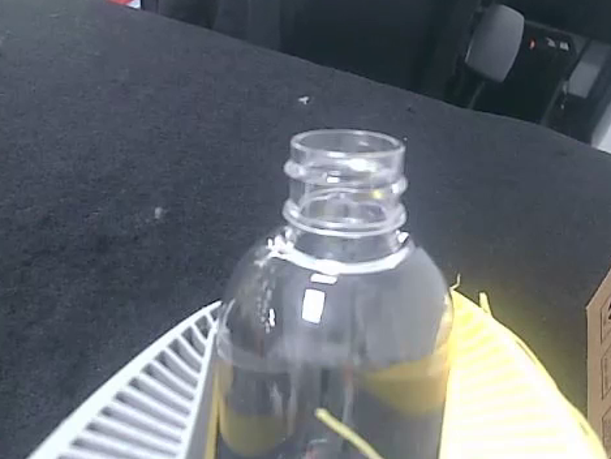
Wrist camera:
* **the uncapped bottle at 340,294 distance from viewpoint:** 9.6 centimetres
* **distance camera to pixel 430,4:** 60.7 centimetres
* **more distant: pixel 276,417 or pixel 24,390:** Pixel 24,390
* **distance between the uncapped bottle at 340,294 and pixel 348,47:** 58.5 centimetres
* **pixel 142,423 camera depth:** 9.2 centimetres
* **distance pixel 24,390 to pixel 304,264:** 17.5 centimetres
